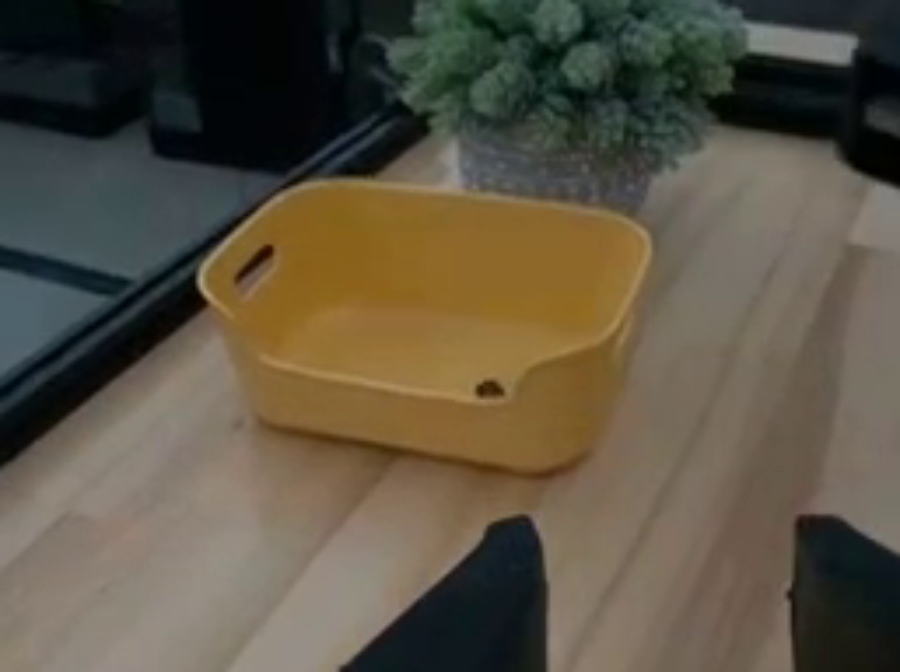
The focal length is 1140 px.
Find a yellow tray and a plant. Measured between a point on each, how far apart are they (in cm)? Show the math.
Yellow tray: at (418, 302), depth ≈ 48.0 cm
Plant: at (565, 54), depth ≈ 46.6 cm
Difference across the image ≈ 11.9 cm
Depth difference = 48.0 − 46.6 = 1.4 cm
Straight-line distance = √(difference across the image² + depth difference²) = √(11.9² + 1.4²) = 12.0 cm
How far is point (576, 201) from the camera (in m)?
0.502
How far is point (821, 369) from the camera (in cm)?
45.7
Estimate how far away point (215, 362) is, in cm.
46.5
